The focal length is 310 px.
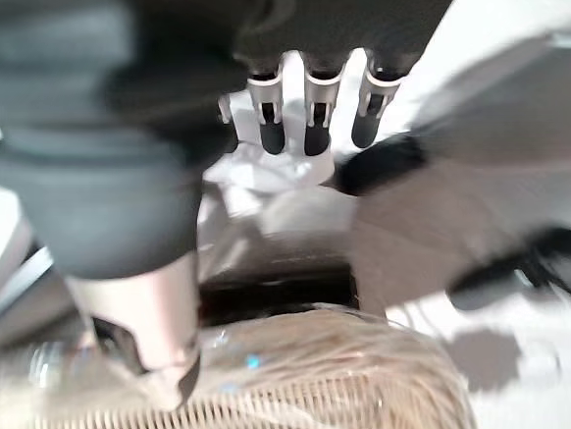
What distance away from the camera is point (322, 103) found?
0.155 meters

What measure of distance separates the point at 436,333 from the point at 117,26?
24.60 inches

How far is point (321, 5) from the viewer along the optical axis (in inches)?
2.45

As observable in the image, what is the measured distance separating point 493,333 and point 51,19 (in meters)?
0.666

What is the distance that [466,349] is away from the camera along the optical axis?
540mm

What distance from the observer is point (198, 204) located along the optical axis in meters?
0.072

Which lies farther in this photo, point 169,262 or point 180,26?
point 169,262

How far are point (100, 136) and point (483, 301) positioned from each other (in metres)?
0.599

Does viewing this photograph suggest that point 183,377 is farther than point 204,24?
Yes

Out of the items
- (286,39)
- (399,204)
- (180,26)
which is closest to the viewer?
(180,26)

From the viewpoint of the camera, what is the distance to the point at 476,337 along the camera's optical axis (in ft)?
1.756

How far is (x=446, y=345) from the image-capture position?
0.544 m

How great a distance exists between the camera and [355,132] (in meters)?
0.175

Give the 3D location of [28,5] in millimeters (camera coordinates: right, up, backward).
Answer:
(-33, 26, -40)

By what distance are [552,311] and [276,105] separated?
0.617 meters

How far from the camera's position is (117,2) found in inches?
1.65

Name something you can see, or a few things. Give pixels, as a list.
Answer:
- white cloth (276, 172)

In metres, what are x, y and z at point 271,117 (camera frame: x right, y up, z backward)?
(-0.007, 0.049, -0.159)
